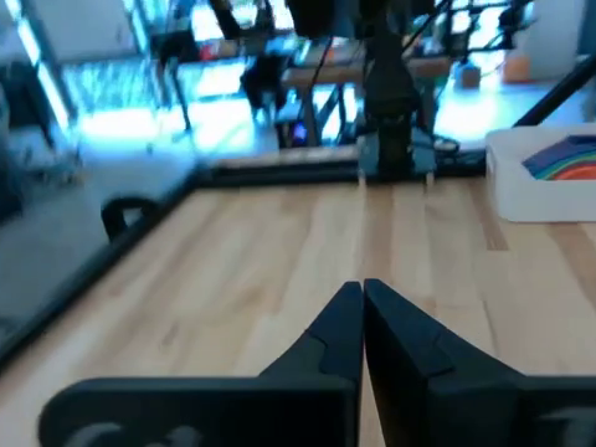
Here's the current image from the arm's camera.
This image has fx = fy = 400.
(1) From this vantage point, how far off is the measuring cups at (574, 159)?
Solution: 50.6cm or so.
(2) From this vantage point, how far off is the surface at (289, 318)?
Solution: 40.9cm or so.
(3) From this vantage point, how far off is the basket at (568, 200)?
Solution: 47.0cm or so.
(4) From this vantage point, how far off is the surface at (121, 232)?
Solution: 62.6cm or so.
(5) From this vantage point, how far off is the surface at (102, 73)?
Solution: 454.3cm or so.
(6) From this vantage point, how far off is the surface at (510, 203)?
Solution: 49.2cm or so.
